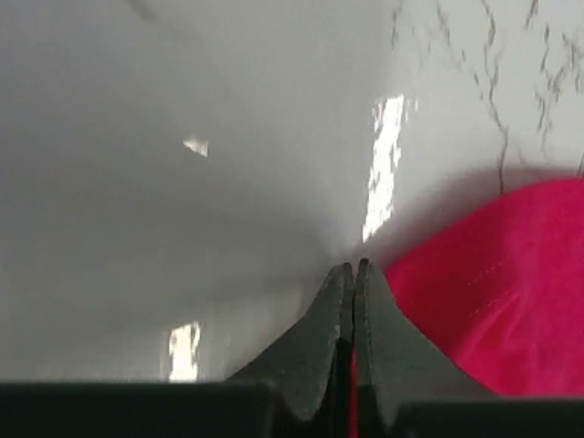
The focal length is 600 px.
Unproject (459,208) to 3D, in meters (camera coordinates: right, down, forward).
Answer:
(0.049, -0.003, 0.171)

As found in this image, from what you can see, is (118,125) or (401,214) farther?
(401,214)

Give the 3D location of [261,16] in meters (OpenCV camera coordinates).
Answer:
(-0.006, -0.043, 0.126)

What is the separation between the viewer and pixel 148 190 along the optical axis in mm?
128

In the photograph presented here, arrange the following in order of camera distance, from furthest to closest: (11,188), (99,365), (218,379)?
(218,379), (99,365), (11,188)

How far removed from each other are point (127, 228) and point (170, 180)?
0.043ft

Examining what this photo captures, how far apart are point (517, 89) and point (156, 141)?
10.2 centimetres

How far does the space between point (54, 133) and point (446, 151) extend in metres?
0.097

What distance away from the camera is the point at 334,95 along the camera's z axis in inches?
5.50

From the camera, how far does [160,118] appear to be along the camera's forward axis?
0.124 m

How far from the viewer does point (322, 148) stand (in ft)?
0.470

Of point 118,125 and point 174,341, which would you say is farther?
point 174,341

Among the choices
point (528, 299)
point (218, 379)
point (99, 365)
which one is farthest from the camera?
point (528, 299)

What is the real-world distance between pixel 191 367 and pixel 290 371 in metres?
0.071

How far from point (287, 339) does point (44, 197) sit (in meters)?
0.057

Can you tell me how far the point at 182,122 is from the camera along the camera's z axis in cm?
12.6

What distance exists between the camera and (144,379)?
0.144 metres

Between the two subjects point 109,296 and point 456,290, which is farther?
point 456,290

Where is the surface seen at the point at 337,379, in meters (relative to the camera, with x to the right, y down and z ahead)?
(0.006, 0.021, 0.080)

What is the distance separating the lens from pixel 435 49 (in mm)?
148

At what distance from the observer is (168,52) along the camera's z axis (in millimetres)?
120

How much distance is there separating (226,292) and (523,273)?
93mm

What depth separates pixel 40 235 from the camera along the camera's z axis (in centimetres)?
12.2
